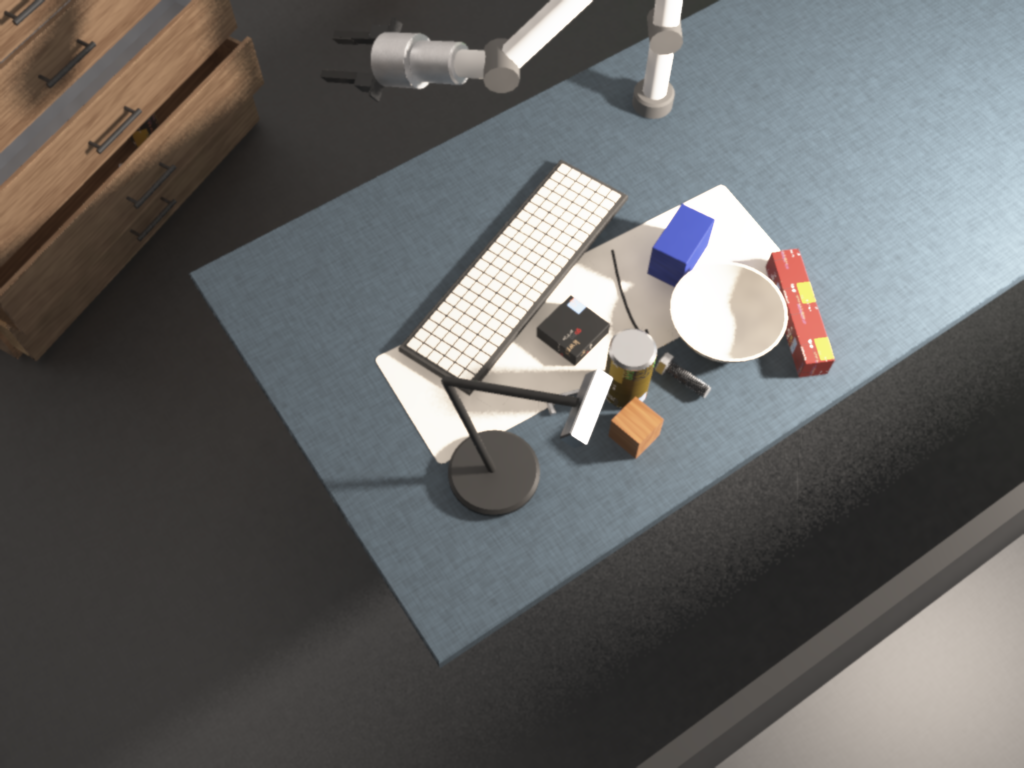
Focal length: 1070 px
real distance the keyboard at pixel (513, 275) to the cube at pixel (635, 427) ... 32 centimetres
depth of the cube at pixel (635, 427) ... 148 centimetres
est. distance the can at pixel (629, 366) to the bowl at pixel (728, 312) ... 26 centimetres
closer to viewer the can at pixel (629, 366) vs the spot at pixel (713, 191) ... the can at pixel (629, 366)
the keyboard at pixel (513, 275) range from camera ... 164 centimetres
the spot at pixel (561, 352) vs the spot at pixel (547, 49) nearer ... the spot at pixel (561, 352)
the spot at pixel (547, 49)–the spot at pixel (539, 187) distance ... 111 centimetres
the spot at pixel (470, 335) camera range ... 159 centimetres
